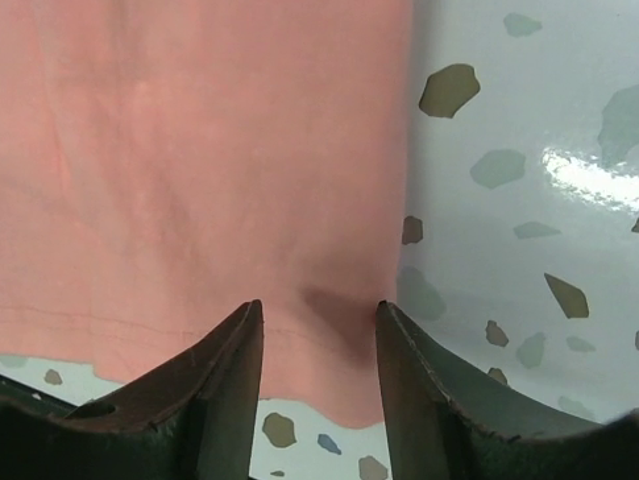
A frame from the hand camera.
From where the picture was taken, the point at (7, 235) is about 195 millimeters away.
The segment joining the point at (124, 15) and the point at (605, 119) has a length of 131 millimeters.
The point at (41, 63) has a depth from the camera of 157 millimeters.
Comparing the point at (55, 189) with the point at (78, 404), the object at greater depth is the point at (78, 404).
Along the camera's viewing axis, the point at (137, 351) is 193 millimeters out.
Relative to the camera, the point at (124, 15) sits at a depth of 146 millimeters.
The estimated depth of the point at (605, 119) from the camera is 128 millimeters.
